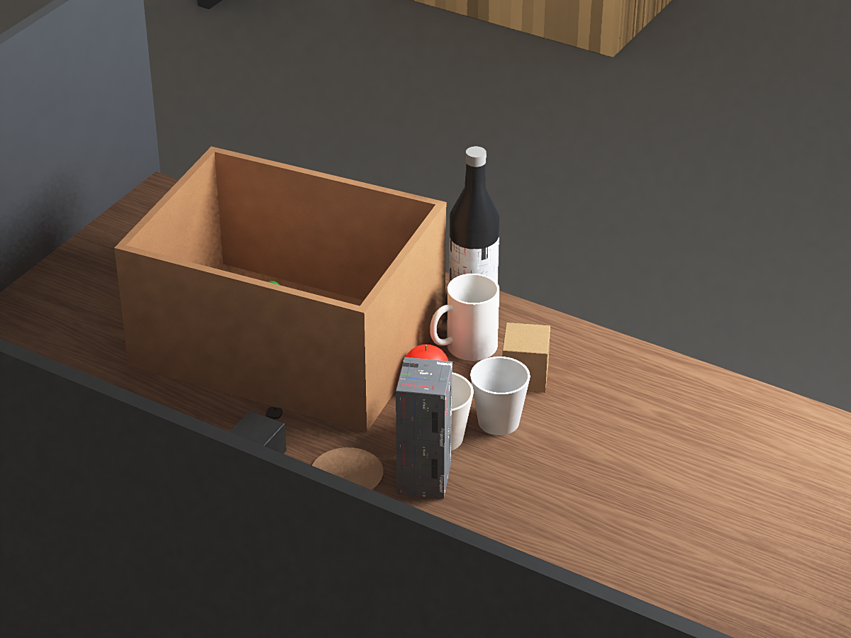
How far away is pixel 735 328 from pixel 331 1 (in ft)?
5.96

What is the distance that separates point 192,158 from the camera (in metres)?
4.82

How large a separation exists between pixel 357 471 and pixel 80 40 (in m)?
0.86

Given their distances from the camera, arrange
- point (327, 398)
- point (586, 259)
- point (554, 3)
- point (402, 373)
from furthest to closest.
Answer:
point (554, 3), point (586, 259), point (327, 398), point (402, 373)

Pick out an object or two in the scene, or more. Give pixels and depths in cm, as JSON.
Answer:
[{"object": "box", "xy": [529, 351], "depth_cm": 281.9}, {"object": "cup", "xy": [499, 393], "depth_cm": 272.0}]

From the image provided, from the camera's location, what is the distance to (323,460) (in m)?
2.73

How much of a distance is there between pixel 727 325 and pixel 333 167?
1.12 metres

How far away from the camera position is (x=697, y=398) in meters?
2.85

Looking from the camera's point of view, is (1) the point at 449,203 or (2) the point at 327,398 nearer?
(2) the point at 327,398

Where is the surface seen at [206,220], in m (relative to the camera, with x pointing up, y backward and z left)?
(0.157, -3.015, 0.347)

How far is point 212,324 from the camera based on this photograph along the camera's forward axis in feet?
9.14

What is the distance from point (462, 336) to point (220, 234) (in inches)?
18.05

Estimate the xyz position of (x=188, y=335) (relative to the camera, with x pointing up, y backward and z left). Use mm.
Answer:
(-25, -2821, 351)

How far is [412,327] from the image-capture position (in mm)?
2867

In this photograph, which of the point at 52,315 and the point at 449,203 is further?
the point at 449,203

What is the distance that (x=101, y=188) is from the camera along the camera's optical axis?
3214 millimetres

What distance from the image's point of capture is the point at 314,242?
300.9 centimetres

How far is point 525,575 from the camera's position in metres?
2.09
